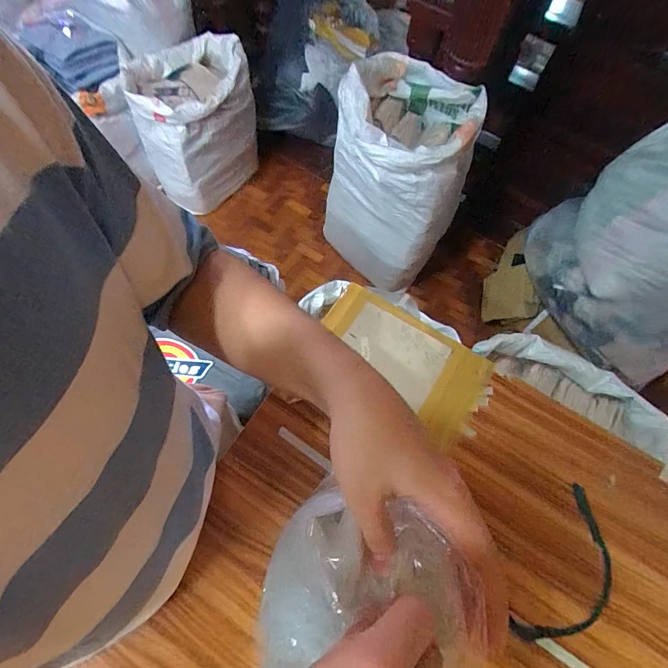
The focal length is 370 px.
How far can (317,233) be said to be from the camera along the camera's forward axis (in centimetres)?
160.9

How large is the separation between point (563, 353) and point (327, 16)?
150.3cm

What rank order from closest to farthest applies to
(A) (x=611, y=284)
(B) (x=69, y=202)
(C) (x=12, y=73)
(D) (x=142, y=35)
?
(C) (x=12, y=73), (B) (x=69, y=202), (A) (x=611, y=284), (D) (x=142, y=35)

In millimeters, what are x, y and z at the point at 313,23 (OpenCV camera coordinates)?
(-80, -1196, 1411)

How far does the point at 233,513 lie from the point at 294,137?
1633 millimetres

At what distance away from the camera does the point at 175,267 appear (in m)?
0.312

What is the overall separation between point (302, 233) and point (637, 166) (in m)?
1.145

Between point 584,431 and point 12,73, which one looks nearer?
point 12,73

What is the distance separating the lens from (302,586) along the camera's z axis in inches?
9.79

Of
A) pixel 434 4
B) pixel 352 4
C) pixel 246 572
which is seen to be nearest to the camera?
pixel 246 572

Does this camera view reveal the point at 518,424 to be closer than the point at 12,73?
No

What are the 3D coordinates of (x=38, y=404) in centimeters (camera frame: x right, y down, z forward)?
(-15.6, 3.7, 19.3)

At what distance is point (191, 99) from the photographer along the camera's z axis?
121.0cm

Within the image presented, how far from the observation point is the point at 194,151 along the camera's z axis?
133.7 cm

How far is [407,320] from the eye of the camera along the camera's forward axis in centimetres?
59.1

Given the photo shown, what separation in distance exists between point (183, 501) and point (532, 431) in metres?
0.474

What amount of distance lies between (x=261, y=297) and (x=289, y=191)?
5.013 ft

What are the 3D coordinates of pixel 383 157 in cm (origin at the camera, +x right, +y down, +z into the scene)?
(13.3, -47.3, 98.0)

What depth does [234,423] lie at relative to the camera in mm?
659

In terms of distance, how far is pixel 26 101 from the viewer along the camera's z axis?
7.16 inches

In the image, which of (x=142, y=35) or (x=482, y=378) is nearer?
(x=482, y=378)

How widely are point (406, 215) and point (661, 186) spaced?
24.73 inches

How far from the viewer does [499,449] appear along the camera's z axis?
0.525m
